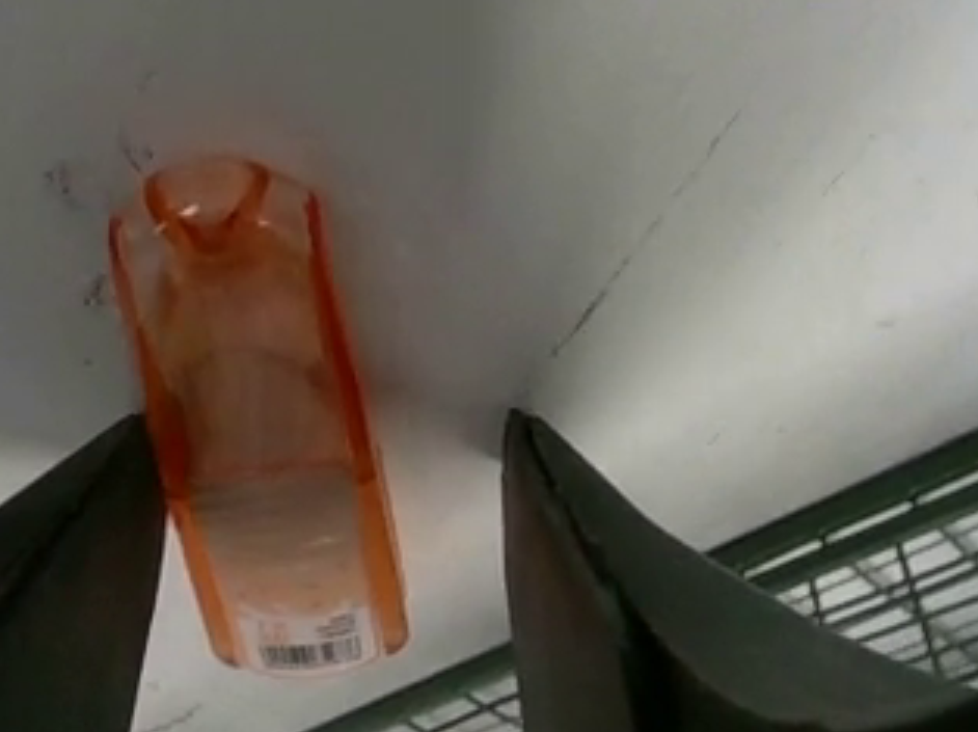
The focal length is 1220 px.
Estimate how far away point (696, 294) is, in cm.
13.1
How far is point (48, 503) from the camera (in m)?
0.109
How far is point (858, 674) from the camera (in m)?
0.072
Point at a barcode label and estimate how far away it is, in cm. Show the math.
Location: (313, 643)
Endpoints: (244, 642), (372, 639)
Size in the image = sqrt((372 - 244)^2 + (642 - 639)^2) = 128 px
Real size: about 1.5 cm
Distance = focal length * real size / size in the image = 1220 * 1.5 / 128 = 14.3 cm
